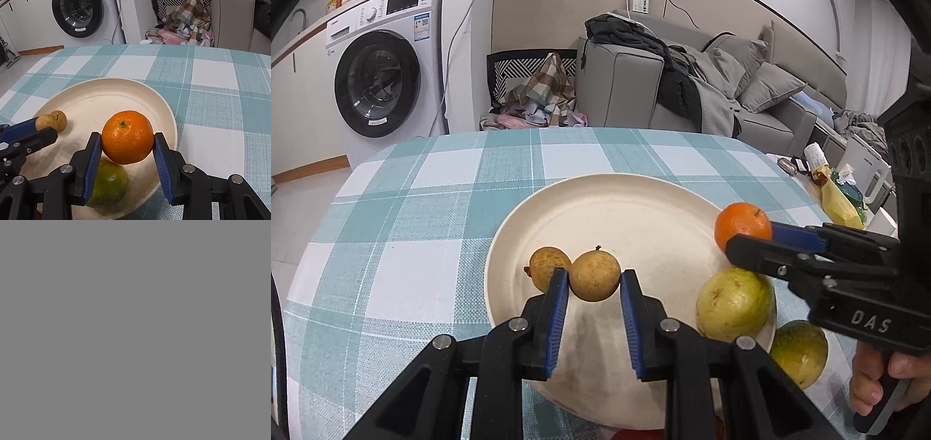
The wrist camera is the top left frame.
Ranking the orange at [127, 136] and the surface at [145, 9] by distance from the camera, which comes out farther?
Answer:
the surface at [145, 9]
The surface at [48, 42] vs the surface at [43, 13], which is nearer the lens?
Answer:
the surface at [43, 13]
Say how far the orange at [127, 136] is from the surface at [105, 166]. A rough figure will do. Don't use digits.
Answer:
three centimetres
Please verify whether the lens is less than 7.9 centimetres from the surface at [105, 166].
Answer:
no
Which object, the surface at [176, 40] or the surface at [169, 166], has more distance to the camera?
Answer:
the surface at [176, 40]
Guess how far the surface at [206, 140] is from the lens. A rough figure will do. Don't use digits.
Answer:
seventeen centimetres
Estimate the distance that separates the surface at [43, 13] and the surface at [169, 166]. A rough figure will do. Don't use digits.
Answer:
one hundred seventy-three centimetres
